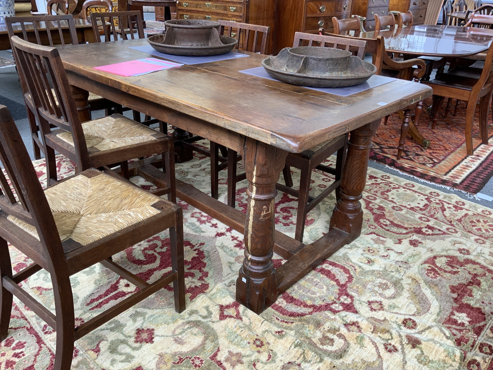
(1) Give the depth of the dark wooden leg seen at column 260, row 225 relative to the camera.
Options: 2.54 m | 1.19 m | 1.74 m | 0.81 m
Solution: 2.54 m
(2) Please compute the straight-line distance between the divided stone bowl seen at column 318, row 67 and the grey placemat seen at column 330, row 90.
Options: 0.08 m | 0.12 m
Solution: 0.12 m
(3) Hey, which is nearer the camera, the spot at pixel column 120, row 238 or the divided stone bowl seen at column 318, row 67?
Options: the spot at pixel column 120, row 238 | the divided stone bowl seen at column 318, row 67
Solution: the spot at pixel column 120, row 238
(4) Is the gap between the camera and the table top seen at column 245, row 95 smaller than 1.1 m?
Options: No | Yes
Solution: No
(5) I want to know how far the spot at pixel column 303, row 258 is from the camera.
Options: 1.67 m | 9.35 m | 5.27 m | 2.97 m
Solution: 2.97 m
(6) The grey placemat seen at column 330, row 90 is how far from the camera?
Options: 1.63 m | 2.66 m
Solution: 2.66 m
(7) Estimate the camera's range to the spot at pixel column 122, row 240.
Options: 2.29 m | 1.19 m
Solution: 2.29 m
